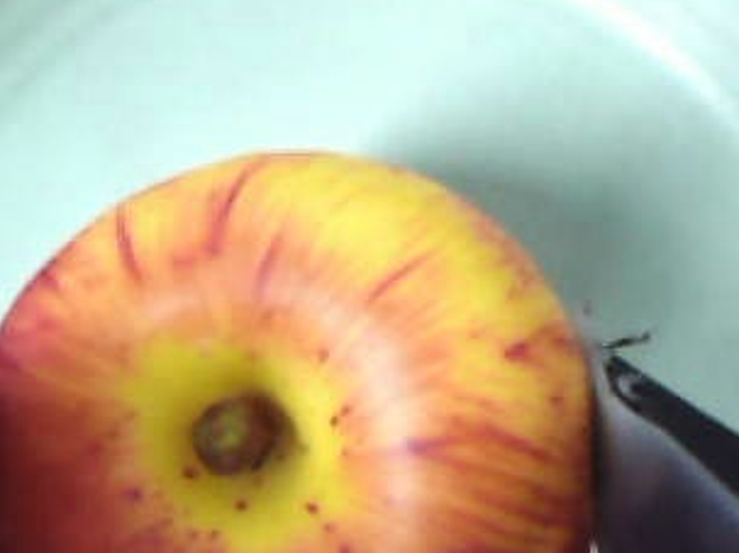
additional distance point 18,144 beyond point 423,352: 71 mm
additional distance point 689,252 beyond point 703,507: 67 mm
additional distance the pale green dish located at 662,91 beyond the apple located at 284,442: 62 mm
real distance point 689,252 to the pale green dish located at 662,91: 25 mm
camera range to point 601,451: 122 mm
